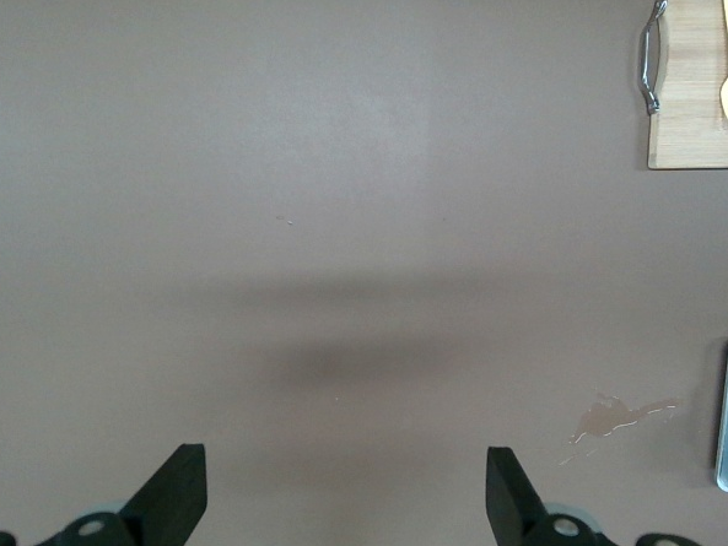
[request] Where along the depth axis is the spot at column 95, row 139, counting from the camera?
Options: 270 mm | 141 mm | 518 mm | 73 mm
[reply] 518 mm
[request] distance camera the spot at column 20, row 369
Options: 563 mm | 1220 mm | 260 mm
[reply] 563 mm
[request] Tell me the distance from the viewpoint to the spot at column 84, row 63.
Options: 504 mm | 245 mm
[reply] 504 mm
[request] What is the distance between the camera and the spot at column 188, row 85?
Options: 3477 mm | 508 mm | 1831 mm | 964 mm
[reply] 508 mm
